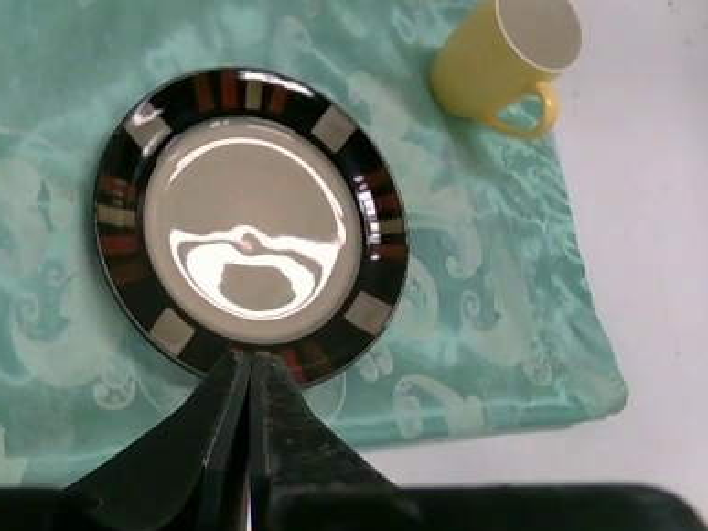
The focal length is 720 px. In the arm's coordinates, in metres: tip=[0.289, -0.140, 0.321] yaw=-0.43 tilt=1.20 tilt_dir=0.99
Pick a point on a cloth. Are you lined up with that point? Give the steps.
Cloth: pixel (13, 21)
Spot straight below the gripper: (75, 449)
Offset right in the picture ≈ -0.061 m
Offset up in the picture ≈ 0.268 m
Picture right, in the arm's axes = (cos(yaw), sin(yaw)) = (cos(-0.43), sin(-0.43)) = (0.909, -0.417)
Picture up, in the arm's axes = (-sin(yaw), cos(yaw)) = (0.417, 0.909)
Move = offset right × picture right + offset up × picture up = -0.061 × (0.909, -0.417) + 0.268 × (0.417, 0.909) = (0.056, 0.269) m
Goal = tip + move = (0.289, -0.140) + (0.056, 0.269) = (0.345, 0.129) m
Length of the move = √(0.056² + 0.269²) = 0.275 m
Lined up (within 0.02 m)? 0.275 ≥ 0.02, so no
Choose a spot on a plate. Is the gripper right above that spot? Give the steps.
Plate: pixel (249, 222)
Spot straight below the gripper: (75, 449)
Offset right in the picture ≈ 0.104 m
Offset up in the picture ≈ 0.154 m
Picture right, in the arm's axes = (cos(yaw), sin(yaw)) = (cos(-0.43), sin(-0.43)) = (0.909, -0.417)
Picture up, in the arm's axes = (-sin(yaw), cos(yaw)) = (0.417, 0.909)
Move = offset right × picture right + offset up × picture up = 0.104 × (0.909, -0.417) + 0.154 × (0.417, 0.909) = (0.159, 0.097) m
Goal = tip + move = (0.289, -0.140) + (0.159, 0.097) = (0.448, -0.043) m
Length of the move = √(0.159² + 0.097²) = 0.186 m
Lined up (within 0.02 m)? 0.186 ≥ 0.02, so no
